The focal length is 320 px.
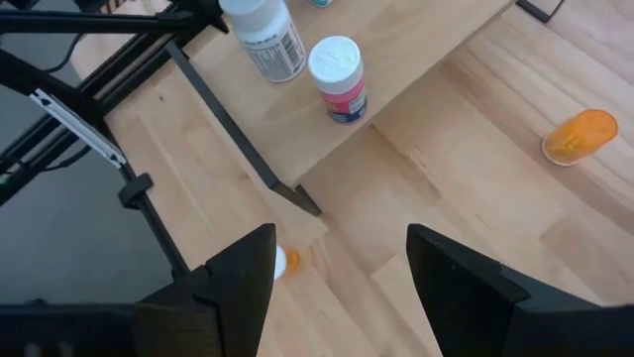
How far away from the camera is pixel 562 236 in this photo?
366 mm

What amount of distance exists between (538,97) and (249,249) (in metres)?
0.461

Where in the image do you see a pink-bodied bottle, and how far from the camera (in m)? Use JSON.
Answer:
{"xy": [338, 76], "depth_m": 0.227}

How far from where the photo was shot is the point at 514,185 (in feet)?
1.279

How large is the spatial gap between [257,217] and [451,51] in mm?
315

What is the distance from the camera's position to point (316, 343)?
1.316 ft

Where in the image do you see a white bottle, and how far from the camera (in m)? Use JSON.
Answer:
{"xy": [264, 37], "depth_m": 0.267}

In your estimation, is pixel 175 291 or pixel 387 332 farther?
pixel 387 332

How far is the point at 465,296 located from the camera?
0.072 meters

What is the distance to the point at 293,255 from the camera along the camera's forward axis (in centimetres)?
42.9

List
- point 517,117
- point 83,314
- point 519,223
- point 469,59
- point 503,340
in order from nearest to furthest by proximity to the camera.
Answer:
point 83,314 < point 503,340 < point 519,223 < point 517,117 < point 469,59

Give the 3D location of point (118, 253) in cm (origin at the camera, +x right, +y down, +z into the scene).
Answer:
(-88.4, 32.6, 144.0)

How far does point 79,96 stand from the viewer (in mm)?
523

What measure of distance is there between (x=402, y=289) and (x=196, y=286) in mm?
371

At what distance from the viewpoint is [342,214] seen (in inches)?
16.97

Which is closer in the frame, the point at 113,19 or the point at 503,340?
the point at 503,340

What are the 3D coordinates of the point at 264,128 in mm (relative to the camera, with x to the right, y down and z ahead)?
(-49, -52, 319)

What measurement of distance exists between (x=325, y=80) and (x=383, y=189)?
0.755 feet

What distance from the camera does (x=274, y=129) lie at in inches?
12.46
